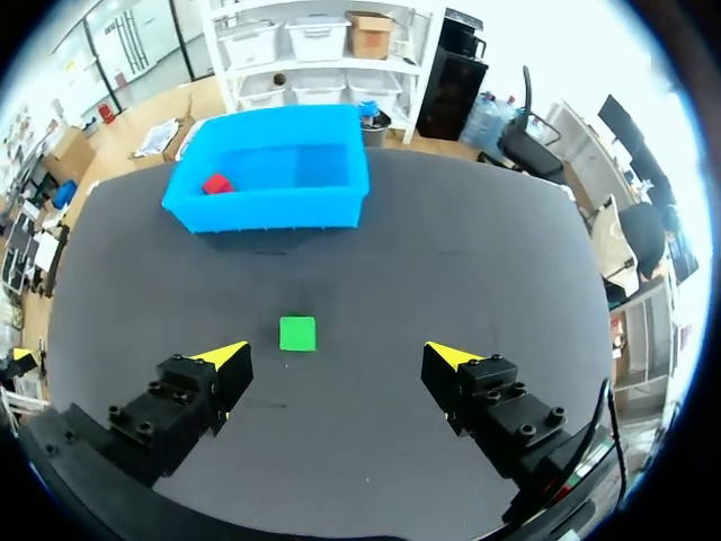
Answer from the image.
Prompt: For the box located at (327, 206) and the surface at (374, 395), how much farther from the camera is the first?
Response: about 0.032 m

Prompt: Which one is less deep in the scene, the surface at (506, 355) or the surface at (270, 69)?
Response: the surface at (506, 355)

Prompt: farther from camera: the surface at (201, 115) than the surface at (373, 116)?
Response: yes

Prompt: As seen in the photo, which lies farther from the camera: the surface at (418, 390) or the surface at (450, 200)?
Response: the surface at (450, 200)

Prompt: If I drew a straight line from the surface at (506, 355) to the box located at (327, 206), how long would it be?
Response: about 0.264 m

